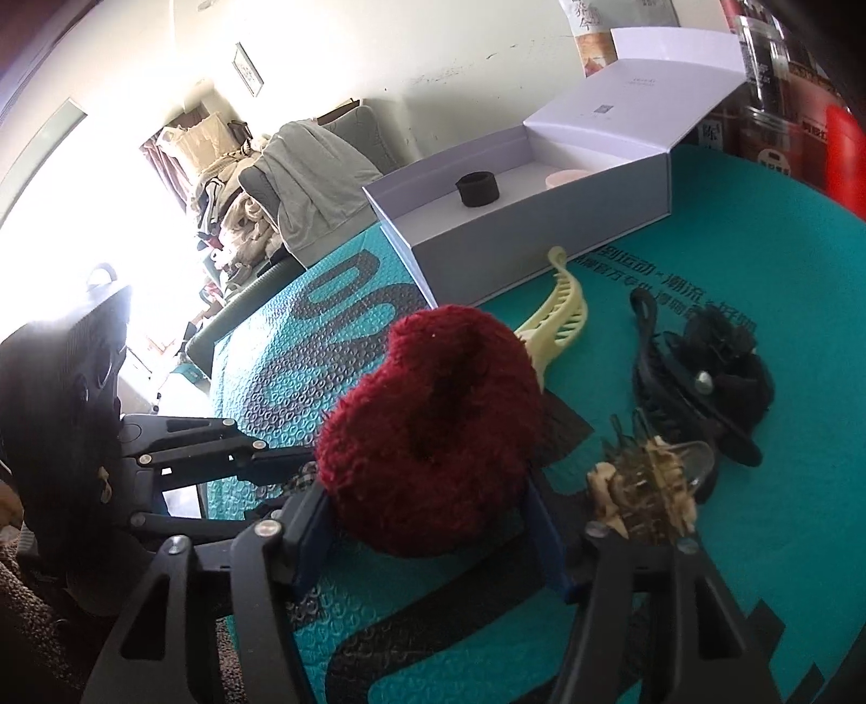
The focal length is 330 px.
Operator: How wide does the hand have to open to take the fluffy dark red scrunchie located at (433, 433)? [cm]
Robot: 6.4 cm.
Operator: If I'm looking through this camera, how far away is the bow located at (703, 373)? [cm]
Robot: 11.1 cm.
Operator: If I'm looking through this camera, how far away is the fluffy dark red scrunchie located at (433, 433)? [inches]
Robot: 4.1 in.
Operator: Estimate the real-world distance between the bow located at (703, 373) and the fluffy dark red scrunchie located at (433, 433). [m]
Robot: 0.123 m.
